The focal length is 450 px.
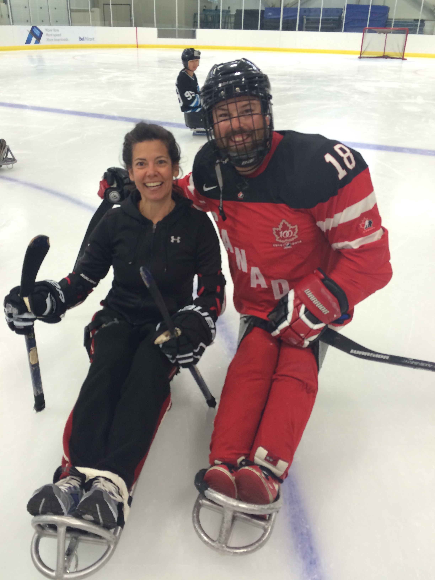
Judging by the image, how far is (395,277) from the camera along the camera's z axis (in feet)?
6.95

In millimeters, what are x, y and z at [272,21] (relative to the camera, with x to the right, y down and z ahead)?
(1754, -8522, 14219)

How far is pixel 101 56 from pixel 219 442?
42.4 feet

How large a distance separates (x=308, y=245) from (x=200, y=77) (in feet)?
24.5

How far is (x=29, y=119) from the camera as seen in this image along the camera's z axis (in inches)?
201

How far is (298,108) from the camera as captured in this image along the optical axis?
5691 millimetres

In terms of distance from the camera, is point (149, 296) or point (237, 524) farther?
point (149, 296)

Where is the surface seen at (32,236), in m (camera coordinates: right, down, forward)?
(-1.03, -0.30, 2.48)

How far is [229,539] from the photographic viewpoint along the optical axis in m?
1.04

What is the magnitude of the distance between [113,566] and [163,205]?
0.92m

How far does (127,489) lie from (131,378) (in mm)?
262

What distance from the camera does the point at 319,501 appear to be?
114 centimetres

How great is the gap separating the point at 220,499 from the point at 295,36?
15541 millimetres

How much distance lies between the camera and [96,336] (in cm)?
124

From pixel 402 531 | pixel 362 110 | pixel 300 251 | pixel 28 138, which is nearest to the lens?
pixel 402 531

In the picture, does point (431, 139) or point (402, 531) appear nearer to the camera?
point (402, 531)

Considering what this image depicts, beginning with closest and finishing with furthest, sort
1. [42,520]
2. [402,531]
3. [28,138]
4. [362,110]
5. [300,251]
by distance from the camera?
1. [42,520]
2. [402,531]
3. [300,251]
4. [28,138]
5. [362,110]

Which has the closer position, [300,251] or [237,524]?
[237,524]

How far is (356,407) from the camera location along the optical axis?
4.69 ft

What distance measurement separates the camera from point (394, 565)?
3.29 ft

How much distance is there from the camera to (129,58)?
36.9 ft

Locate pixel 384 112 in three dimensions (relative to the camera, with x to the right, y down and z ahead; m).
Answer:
(2.08, -2.22, 5.58)

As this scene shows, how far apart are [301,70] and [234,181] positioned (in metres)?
9.26
